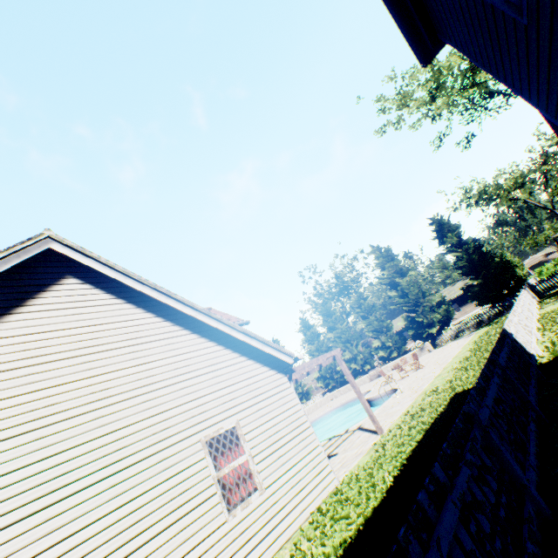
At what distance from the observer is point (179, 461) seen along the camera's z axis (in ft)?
18.0

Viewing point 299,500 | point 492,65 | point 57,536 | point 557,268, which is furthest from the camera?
point 557,268

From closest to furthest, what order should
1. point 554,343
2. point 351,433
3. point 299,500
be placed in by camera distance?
point 299,500 → point 554,343 → point 351,433

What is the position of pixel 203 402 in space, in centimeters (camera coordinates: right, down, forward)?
(-175, 286, 647)

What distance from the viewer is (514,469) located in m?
3.23

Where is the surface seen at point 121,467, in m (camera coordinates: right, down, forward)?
(-2.78, 3.34, 4.93)

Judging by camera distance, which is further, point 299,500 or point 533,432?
point 299,500

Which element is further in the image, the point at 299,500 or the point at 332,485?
the point at 332,485

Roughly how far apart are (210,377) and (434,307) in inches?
1232

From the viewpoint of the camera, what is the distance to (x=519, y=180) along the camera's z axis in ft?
131

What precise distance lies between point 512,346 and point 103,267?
1047 centimetres

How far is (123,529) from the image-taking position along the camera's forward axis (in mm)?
4500

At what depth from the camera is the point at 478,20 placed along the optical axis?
3750 mm

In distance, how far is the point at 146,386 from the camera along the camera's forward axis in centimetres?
596

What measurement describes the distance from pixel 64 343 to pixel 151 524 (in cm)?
364

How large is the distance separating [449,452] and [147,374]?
223 inches

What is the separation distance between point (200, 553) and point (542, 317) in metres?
18.0

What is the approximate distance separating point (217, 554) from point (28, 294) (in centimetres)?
616

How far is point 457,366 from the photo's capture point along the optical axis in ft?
46.1

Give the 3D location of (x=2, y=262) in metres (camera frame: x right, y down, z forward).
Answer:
(-5.32, -0.31, 5.36)

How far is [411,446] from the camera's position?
22.8 ft

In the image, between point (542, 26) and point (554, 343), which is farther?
point (554, 343)

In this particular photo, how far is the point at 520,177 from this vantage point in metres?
43.8
